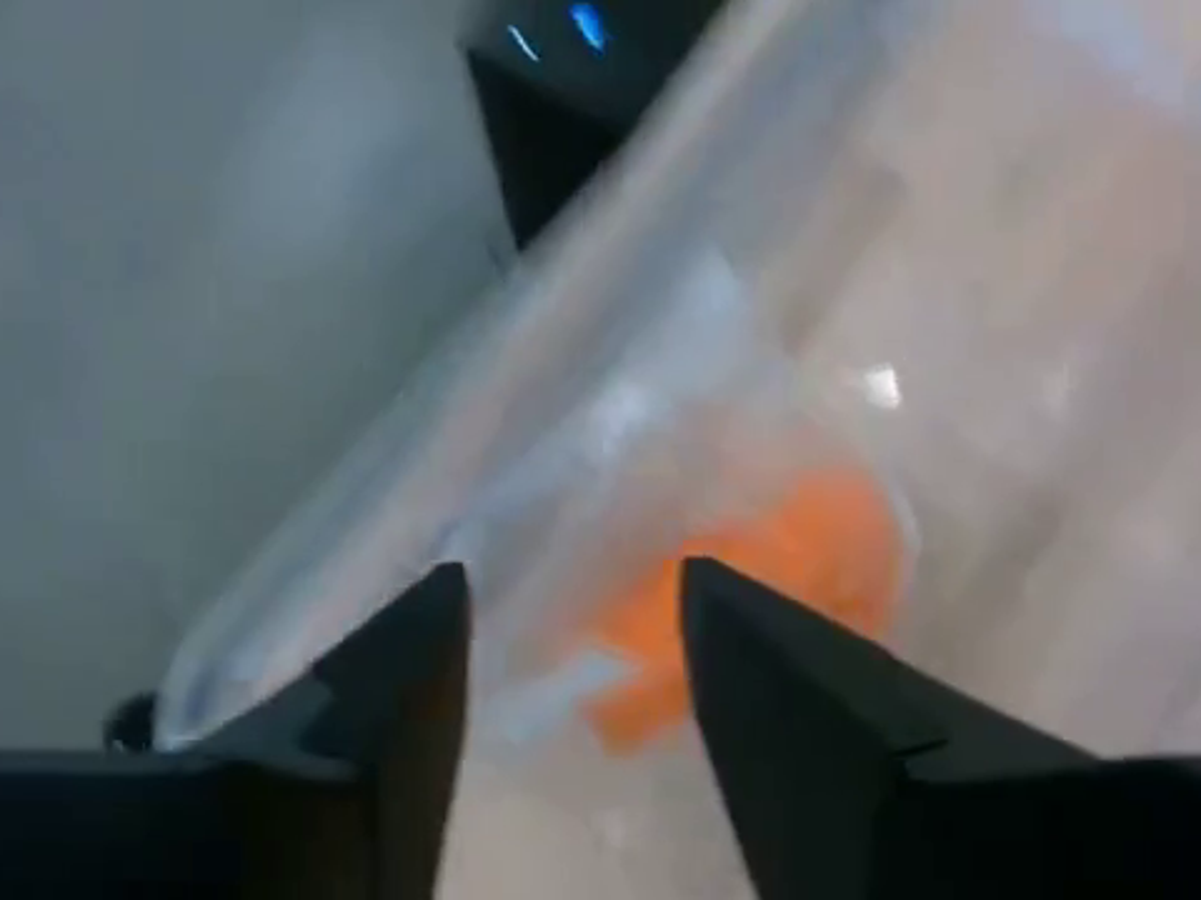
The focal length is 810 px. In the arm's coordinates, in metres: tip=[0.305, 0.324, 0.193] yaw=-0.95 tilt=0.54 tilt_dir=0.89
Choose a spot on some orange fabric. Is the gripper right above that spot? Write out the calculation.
Orange fabric: at (816, 548)
Where the gripper would land: (622, 597)
Gap right in the picture ~ 0.070 m
Gap up in the picture ~ 0.017 m
Picture right, in the arm's axes = (cos(yaw), sin(yaw)) = (cos(-0.95), sin(-0.95)) = (0.582, -0.813)
Picture up, in the arm's axes = (-sin(yaw), cos(yaw)) = (0.813, 0.582)
Move = gap right * picture right + gap up * picture up = 0.070 * (0.582, -0.813) + 0.017 * (0.813, 0.582) = (0.055, -0.047) m
New position = tip + move = (0.305, 0.324) + (0.055, -0.047) = (0.360, 0.277) m
Distance to move = sqrt(0.055**2 + (-0.047)**2) = 0.072 m
Lined up (within 0.02 m)? 0.072 >= 0.02, so no
